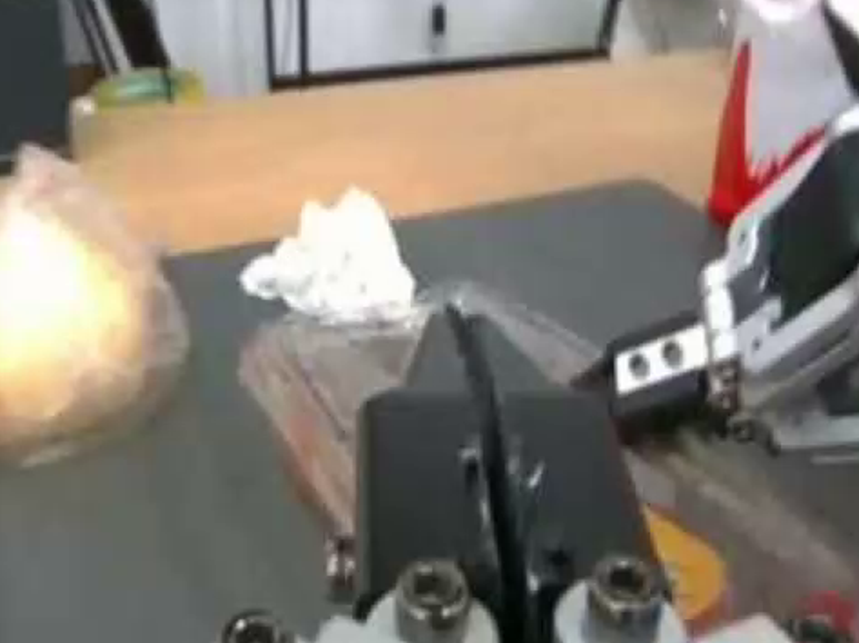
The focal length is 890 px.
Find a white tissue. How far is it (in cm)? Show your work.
Location: (336, 269)
Edge pixels: (255, 295), (397, 239)
Apparent size = √((397 − 255)² + (295 − 239)²) = 153 px
True size ≈ 7.3 cm
Distance = focal length × true size ÷ apparent size = 890 × 7.3 ÷ 153 = 42.5 cm
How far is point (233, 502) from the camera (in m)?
0.305
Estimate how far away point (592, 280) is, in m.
0.452
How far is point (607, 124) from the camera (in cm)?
68.4
